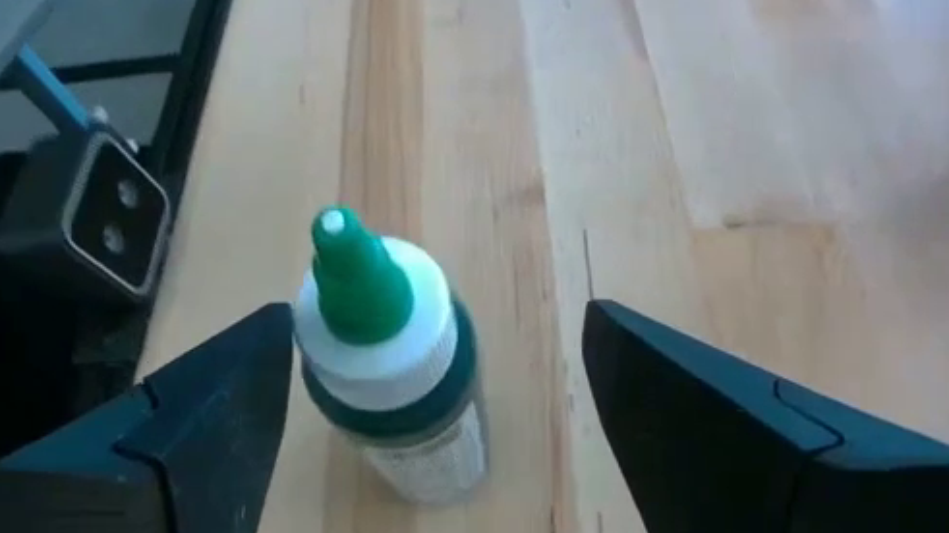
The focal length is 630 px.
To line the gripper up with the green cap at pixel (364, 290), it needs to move 15 mm left.
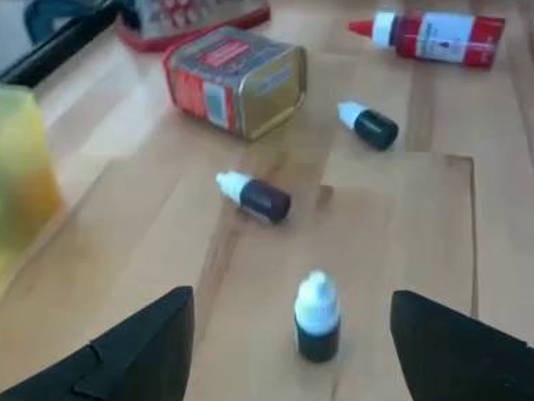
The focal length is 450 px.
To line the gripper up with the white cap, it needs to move 14 mm right.
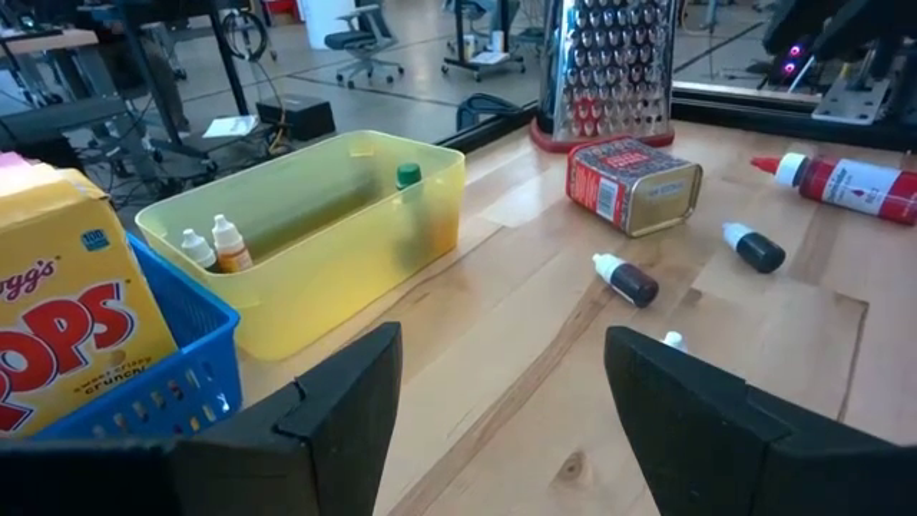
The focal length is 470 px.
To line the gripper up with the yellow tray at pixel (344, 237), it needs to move 77 mm left.
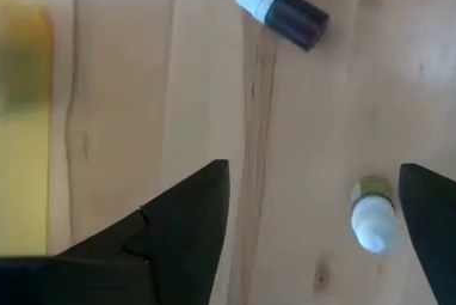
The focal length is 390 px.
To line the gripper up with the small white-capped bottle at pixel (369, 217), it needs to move 25 mm right.
